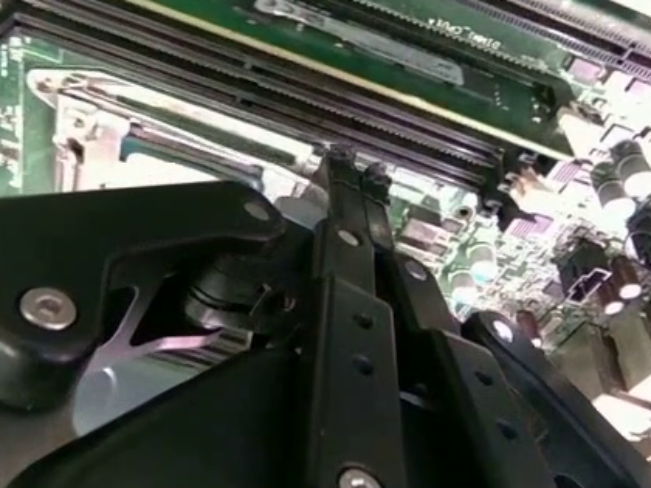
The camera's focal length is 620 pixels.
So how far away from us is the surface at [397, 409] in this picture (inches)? 3.1 inches
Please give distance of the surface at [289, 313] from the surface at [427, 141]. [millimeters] 78 millimeters
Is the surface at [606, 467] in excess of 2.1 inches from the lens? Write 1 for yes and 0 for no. 1
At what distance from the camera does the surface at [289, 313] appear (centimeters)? 10.5 centimeters
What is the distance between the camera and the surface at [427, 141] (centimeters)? 16.4 centimeters
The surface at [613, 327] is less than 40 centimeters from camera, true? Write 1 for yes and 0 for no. 1
